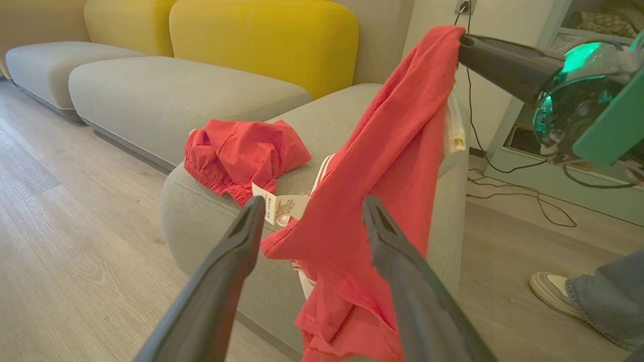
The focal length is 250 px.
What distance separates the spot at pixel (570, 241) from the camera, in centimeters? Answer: 86.3
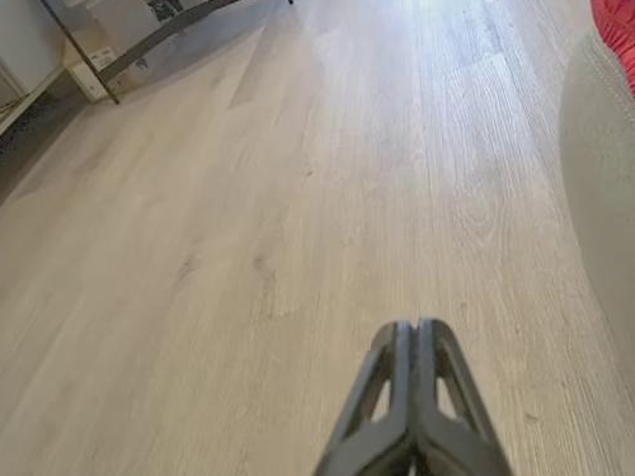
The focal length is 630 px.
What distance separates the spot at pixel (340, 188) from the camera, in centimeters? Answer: 114.8
